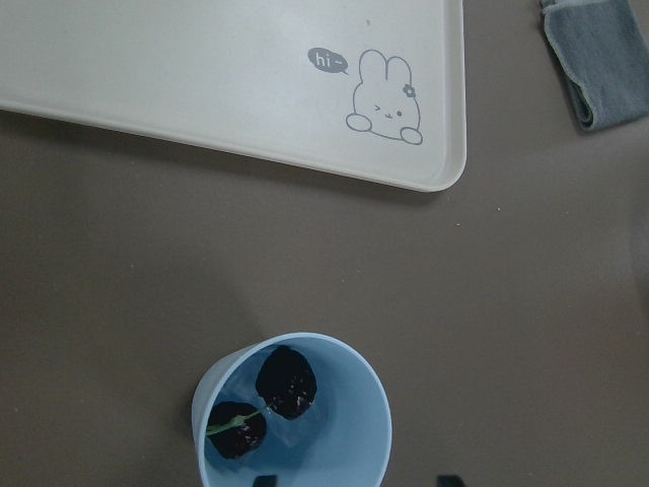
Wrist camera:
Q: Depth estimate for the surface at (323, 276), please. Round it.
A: 28 centimetres
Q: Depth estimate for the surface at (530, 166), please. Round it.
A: 37 centimetres
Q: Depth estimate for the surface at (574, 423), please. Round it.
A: 35 centimetres
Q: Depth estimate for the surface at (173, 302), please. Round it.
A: 24 centimetres
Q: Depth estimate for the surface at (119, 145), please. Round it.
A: 25 centimetres
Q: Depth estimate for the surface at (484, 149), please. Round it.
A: 35 centimetres
